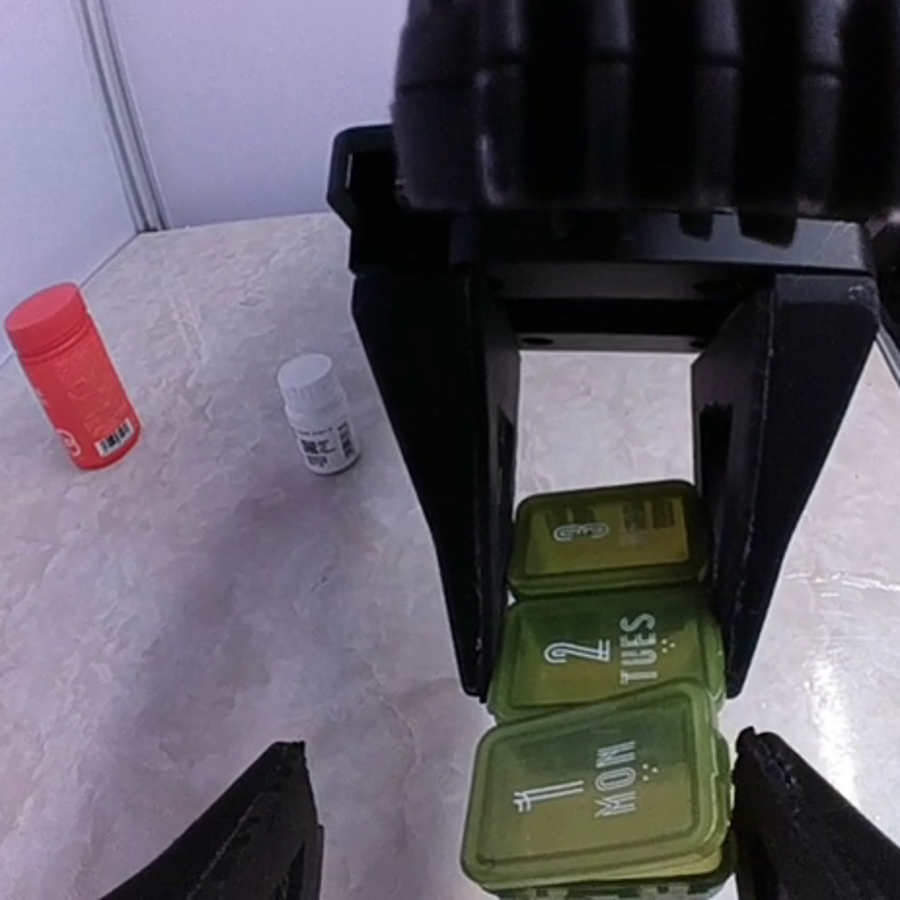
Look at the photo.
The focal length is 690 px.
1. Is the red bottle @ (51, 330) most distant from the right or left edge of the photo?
right
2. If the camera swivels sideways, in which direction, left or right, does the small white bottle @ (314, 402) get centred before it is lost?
left
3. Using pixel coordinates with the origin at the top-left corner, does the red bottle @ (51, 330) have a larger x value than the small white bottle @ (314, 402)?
no
